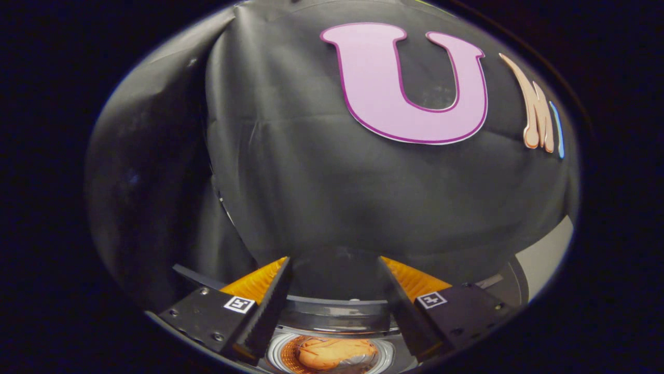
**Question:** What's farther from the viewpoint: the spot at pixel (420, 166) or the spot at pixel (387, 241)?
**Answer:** The spot at pixel (387, 241)

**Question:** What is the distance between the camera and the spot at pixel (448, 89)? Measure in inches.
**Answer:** 6.7 inches

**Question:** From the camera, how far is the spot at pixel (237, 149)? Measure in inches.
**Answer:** 9.8 inches

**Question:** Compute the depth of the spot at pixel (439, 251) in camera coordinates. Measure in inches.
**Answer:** 12.0 inches

